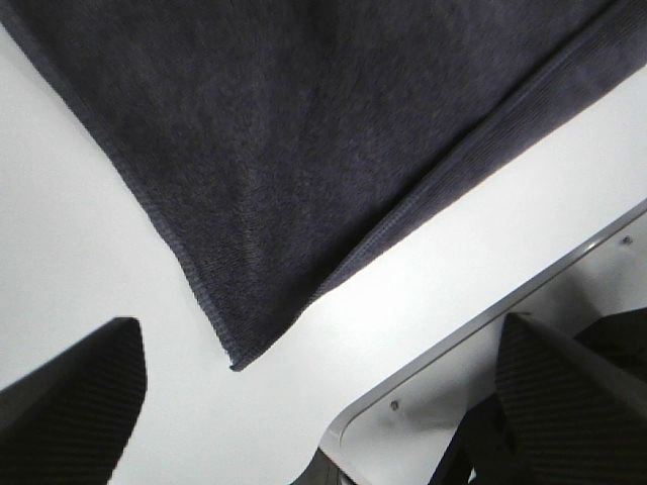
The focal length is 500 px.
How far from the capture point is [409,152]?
0.227m

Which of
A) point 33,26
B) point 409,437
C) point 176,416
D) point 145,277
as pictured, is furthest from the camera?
point 409,437

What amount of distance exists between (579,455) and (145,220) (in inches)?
7.37

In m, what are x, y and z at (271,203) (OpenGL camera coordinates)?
(-0.023, 0.008, -0.227)

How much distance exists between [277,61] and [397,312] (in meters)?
0.143

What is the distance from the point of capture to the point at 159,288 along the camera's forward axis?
238 mm

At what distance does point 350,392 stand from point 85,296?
5.89 inches

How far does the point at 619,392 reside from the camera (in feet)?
0.272

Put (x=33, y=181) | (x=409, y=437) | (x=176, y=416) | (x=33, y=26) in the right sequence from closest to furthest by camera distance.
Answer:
(x=33, y=26)
(x=33, y=181)
(x=176, y=416)
(x=409, y=437)

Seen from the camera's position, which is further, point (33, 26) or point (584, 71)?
point (584, 71)

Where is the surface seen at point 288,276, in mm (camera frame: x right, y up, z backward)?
(-16, -27, -245)

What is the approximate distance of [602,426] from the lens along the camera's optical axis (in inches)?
3.27

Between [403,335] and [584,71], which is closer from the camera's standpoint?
[584,71]

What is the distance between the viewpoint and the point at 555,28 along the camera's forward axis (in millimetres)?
215

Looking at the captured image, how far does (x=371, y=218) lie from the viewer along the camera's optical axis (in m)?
0.238

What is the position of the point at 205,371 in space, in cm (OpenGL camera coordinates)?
(-6.1, -7.9, -26.2)

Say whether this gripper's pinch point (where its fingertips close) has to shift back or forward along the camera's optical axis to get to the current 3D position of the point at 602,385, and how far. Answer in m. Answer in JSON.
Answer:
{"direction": "back", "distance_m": 0.036}

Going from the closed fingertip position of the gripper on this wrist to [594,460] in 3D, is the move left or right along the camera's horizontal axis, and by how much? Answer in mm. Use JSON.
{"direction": "right", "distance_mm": 46}

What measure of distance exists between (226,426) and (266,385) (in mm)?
34

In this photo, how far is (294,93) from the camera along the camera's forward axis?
0.684ft

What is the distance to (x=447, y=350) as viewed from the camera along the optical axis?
1.705 ft

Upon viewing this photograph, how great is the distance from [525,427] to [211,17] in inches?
6.69

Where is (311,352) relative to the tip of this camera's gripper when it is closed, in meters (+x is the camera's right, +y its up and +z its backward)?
(-0.005, -0.039, -0.147)

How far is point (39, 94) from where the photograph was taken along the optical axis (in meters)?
0.193

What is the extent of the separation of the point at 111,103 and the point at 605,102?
0.719ft

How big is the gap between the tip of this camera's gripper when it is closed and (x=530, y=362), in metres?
0.046

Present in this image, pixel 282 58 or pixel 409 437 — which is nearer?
pixel 282 58
